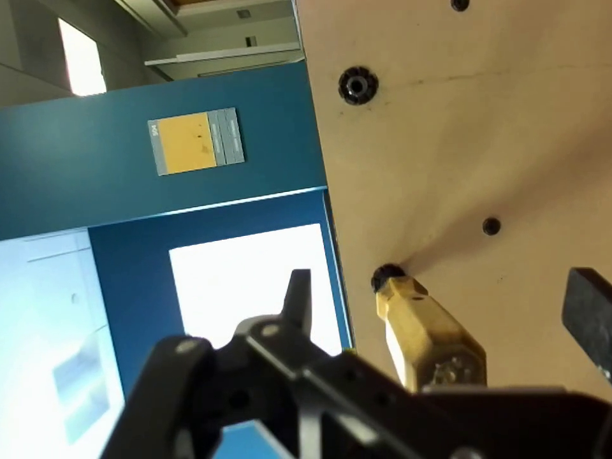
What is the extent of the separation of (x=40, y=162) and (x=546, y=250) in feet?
7.299

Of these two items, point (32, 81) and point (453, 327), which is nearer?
point (453, 327)

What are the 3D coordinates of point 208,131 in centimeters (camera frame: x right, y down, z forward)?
(-41.8, -42.6, 207.0)

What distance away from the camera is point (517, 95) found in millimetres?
328

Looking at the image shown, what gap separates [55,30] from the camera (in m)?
2.981

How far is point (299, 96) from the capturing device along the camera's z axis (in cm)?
204.2

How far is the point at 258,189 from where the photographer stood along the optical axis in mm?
2096

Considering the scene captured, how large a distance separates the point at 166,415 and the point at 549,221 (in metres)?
0.330

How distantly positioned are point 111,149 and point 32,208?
1.394ft

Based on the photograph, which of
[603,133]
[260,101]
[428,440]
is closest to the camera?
[428,440]

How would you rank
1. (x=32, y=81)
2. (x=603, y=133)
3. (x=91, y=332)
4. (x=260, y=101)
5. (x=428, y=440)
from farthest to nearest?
(x=91, y=332) > (x=32, y=81) > (x=260, y=101) > (x=603, y=133) > (x=428, y=440)

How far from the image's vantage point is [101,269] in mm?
3072

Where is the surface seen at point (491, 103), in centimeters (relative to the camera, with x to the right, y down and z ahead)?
(13.5, -9.2, 33.0)

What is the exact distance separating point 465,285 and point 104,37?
146.60 inches

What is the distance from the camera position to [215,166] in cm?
208.5

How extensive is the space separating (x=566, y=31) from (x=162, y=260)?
2940mm

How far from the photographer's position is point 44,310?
2.642 metres

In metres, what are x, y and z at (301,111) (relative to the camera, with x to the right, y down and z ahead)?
(-0.018, -0.516, 2.049)

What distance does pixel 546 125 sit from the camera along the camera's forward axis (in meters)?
0.330

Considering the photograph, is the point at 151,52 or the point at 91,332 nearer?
the point at 91,332

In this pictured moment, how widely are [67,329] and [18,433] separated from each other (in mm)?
602

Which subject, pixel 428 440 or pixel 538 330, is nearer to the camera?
pixel 428 440

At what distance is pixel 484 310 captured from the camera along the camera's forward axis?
35.0cm
